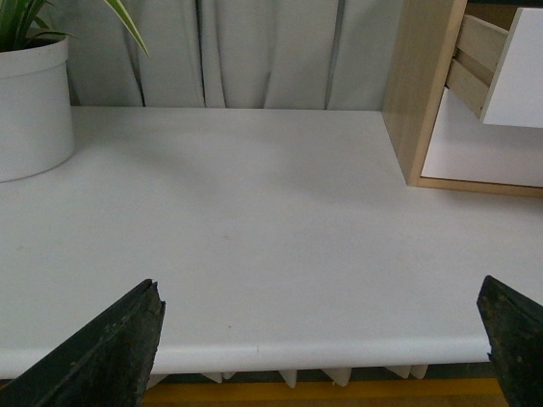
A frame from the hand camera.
The green plant and the point at (508, 330): which is further from the camera? -> green plant
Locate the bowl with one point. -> No bowl visible
